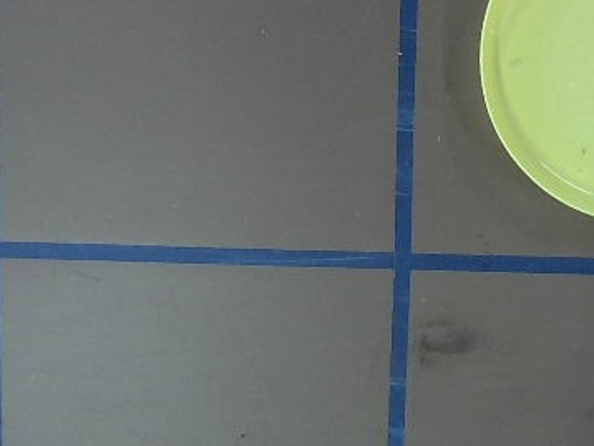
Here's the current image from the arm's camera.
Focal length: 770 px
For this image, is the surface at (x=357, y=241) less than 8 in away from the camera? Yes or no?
no

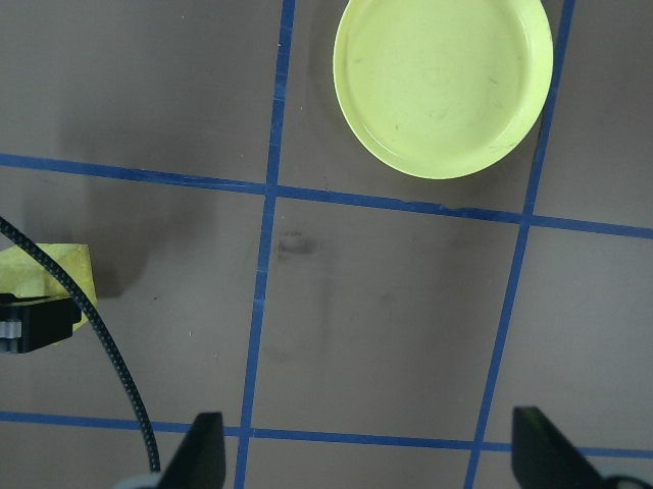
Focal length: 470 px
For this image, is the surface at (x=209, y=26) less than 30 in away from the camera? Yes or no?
yes

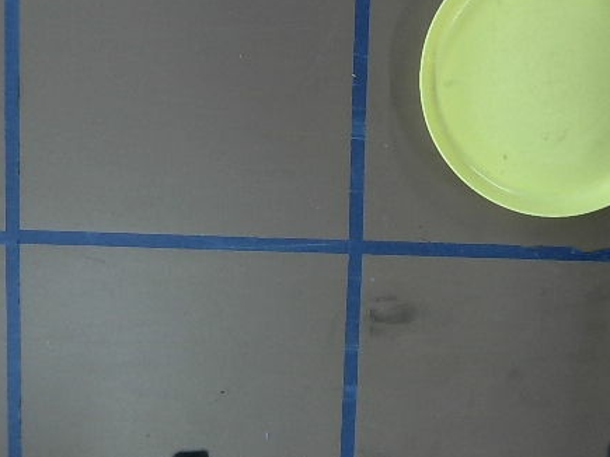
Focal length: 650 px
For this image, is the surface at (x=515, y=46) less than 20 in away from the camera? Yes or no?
yes

